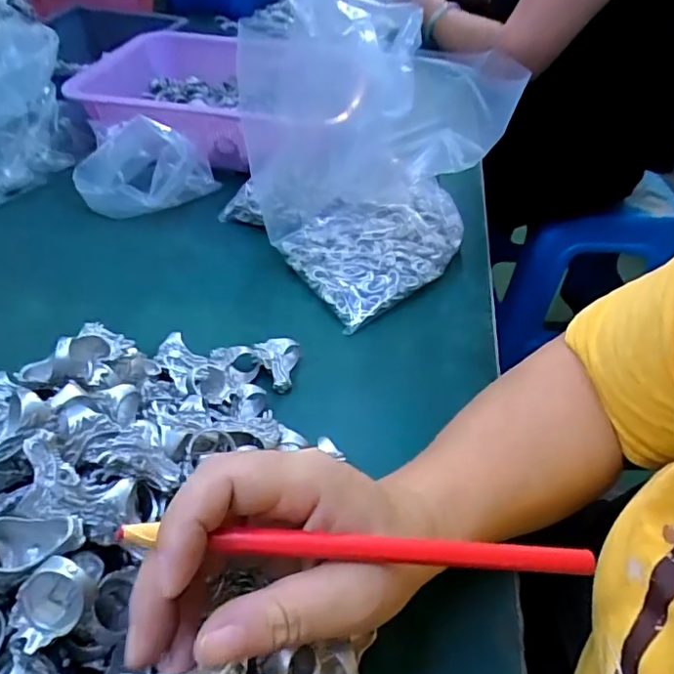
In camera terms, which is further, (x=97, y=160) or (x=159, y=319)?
(x=97, y=160)

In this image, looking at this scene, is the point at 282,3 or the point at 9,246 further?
the point at 282,3

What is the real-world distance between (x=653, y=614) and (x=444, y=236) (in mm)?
340

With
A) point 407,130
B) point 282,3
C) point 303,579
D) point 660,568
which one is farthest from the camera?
point 282,3

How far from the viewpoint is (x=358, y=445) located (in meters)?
0.39

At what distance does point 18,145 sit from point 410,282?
452mm

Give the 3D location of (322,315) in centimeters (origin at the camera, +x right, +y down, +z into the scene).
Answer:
(-1.1, -1.8, 44.4)

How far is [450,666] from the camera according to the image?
26.9cm

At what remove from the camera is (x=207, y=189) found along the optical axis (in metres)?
0.57

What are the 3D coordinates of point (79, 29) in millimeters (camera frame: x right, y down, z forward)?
(-368, -441, 804)

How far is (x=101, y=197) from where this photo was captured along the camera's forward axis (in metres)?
0.53

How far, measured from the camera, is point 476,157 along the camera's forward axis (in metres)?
0.40

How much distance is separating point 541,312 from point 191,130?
846mm

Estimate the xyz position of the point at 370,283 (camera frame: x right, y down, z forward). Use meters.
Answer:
(0.027, -0.043, 0.448)

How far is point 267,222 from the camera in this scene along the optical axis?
514 millimetres

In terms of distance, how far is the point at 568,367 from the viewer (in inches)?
12.64

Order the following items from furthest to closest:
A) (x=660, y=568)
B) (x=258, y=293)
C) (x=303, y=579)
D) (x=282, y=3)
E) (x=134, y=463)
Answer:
(x=282, y=3) > (x=258, y=293) > (x=134, y=463) > (x=660, y=568) > (x=303, y=579)

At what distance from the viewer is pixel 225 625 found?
181mm

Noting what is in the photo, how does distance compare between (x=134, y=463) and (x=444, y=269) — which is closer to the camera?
(x=134, y=463)

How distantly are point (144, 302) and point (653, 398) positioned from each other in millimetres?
357

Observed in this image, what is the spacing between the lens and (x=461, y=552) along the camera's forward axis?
7.90 inches

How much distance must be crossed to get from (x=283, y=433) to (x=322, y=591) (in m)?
0.15

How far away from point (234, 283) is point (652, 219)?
862mm
